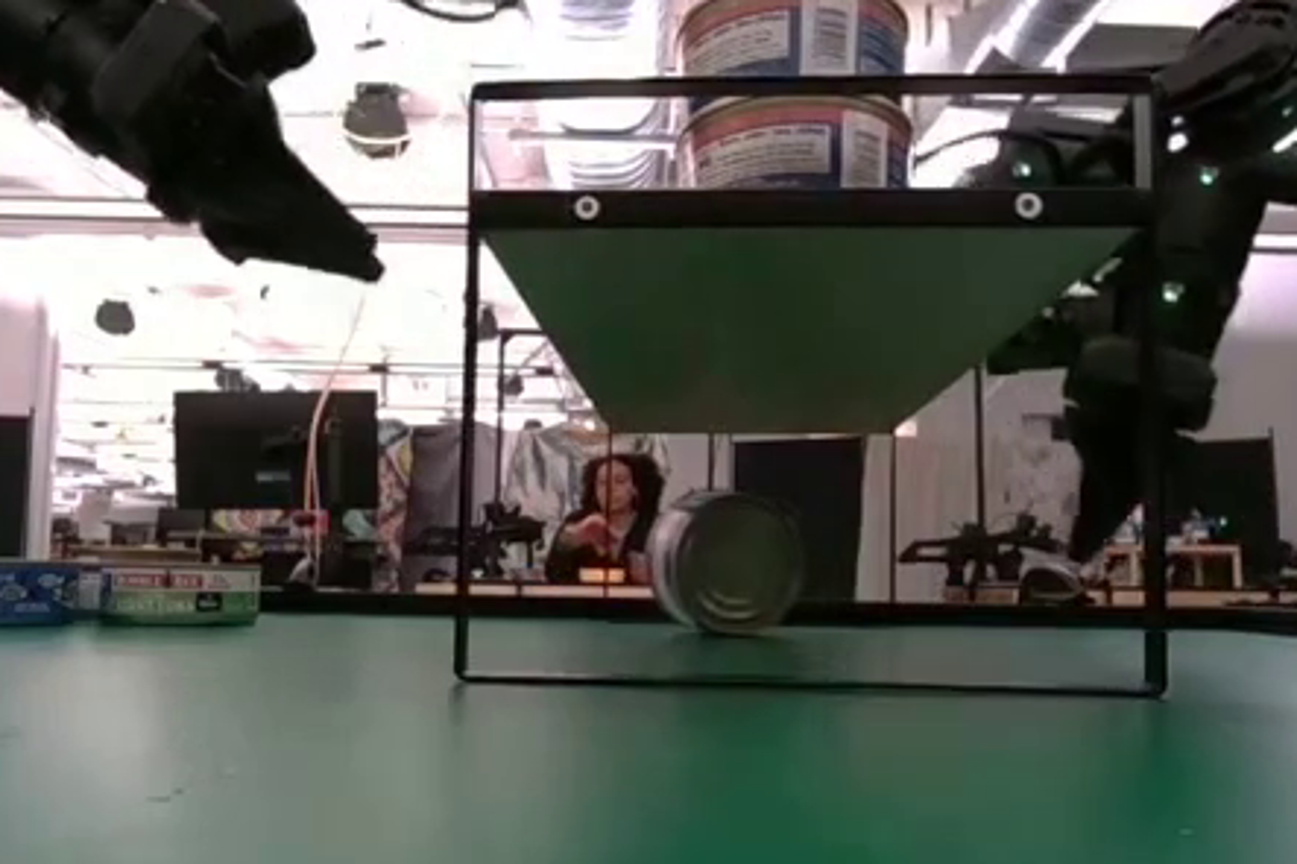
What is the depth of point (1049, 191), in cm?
49.2
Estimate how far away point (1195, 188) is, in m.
0.461
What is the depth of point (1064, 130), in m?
0.509
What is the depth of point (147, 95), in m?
0.342
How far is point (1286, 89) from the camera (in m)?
0.442
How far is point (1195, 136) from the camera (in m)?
0.489
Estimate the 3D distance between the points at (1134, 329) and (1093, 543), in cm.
10.6
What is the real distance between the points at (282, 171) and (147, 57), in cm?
7.3
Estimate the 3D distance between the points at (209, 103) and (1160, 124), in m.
0.435
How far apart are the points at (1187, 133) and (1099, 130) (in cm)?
4.3
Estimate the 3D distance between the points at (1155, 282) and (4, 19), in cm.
52.9
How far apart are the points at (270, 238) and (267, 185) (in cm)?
5.7
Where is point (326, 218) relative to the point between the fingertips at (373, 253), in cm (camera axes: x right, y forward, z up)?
-1.2, -3.0, 0.8
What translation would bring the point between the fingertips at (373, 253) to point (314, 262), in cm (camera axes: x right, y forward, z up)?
-3.2, 1.4, -0.1
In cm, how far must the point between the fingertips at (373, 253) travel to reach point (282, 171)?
5.3
